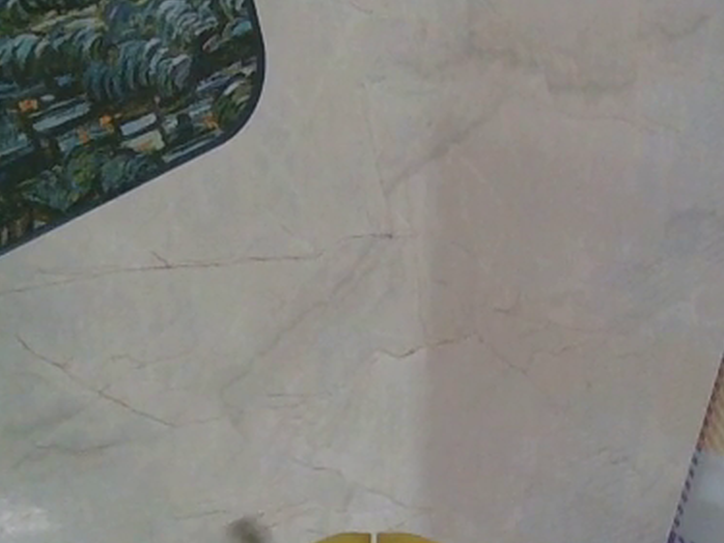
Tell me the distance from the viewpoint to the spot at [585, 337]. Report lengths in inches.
about 17.2 in
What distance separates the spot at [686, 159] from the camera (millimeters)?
about 488 mm
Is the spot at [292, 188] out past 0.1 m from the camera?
yep
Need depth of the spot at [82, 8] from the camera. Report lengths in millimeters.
about 108 mm
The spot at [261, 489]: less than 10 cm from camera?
nope
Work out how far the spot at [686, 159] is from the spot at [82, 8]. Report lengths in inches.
about 18.0 in
